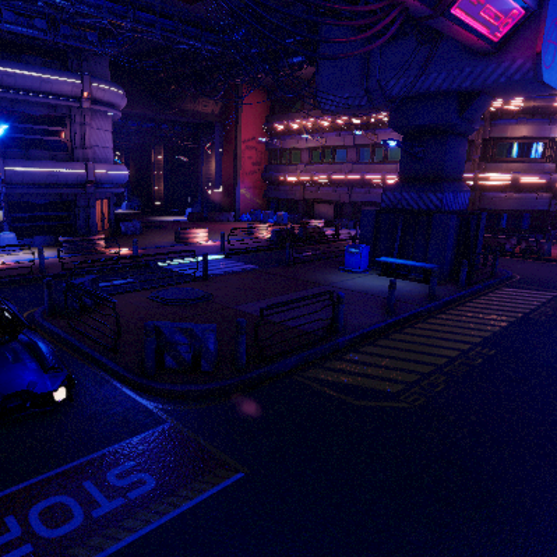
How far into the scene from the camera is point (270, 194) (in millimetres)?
45231

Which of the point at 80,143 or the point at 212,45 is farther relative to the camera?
the point at 80,143

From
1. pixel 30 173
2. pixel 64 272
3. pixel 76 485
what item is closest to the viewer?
pixel 76 485

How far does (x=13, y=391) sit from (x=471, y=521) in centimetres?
648

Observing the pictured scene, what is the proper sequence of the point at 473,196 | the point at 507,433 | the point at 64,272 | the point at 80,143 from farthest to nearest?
the point at 473,196 > the point at 80,143 > the point at 64,272 > the point at 507,433

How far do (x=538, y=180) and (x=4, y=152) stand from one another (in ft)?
106

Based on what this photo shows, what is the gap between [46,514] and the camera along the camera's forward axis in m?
5.15

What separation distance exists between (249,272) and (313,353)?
30.1 ft

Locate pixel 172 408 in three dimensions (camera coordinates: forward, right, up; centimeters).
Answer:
(788, -195, -236)

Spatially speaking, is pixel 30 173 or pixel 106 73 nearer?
pixel 30 173

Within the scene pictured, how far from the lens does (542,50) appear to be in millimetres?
15783

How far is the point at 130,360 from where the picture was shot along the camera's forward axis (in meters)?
9.34

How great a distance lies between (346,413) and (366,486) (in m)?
1.98

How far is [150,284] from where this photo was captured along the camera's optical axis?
677 inches

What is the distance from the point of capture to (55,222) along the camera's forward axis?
24739 mm

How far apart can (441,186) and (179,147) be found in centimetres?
3476

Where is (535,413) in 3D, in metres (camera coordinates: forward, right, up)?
(8.69, 4.62, -2.49)

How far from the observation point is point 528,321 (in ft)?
48.1

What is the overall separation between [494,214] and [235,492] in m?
32.2

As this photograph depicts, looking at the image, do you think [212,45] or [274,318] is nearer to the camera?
[274,318]

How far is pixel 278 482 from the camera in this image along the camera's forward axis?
20.2 ft

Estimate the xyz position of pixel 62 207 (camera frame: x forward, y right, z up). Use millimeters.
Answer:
(24964, -12729, 4152)

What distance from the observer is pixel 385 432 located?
25.1ft
